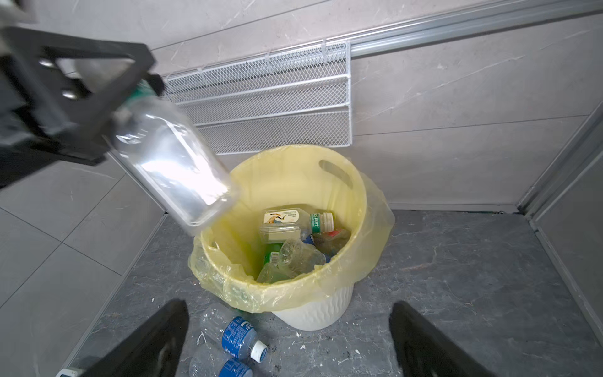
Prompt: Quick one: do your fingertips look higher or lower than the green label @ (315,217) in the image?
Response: lower

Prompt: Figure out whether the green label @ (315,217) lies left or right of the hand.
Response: right

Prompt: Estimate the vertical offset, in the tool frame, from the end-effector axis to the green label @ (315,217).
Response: down 0.174 m

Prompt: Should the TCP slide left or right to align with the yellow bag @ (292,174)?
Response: right

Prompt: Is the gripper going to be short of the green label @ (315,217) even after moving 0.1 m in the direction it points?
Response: yes

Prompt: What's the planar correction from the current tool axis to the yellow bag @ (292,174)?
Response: right 0.013 m, then down 0.090 m

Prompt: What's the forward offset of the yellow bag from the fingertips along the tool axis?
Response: 0.350 m

